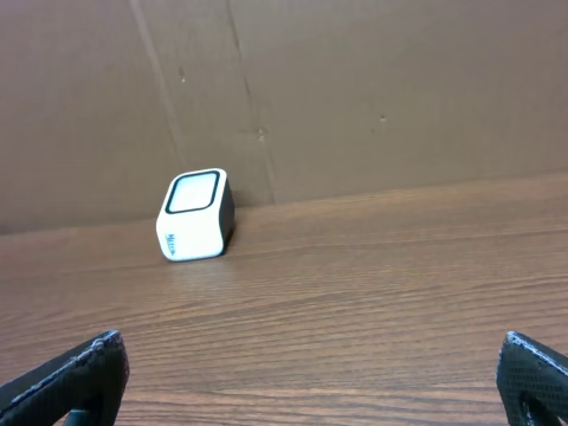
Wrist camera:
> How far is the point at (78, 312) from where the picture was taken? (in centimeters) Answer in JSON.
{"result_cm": 48.4}
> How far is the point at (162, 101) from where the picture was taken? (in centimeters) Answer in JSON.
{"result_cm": 62.9}
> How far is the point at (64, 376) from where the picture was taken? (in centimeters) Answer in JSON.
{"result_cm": 7.5}
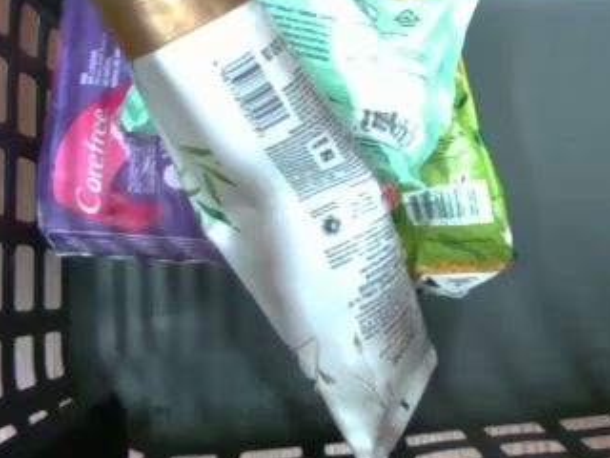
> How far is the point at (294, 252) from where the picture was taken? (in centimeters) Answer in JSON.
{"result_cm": 22.8}
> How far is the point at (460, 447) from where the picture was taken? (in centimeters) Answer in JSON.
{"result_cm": 26.0}
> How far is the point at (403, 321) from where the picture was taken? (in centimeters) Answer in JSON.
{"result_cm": 25.1}
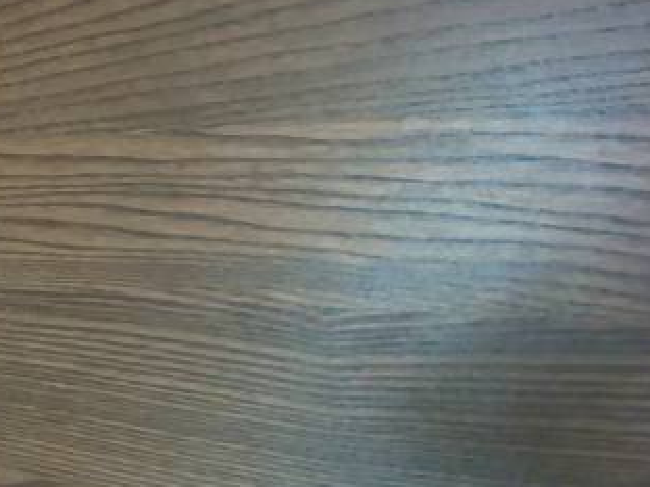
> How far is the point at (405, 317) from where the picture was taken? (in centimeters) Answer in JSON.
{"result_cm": 26.5}
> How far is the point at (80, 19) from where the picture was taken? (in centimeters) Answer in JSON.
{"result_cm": 30.2}
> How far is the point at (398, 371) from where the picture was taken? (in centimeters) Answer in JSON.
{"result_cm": 26.5}
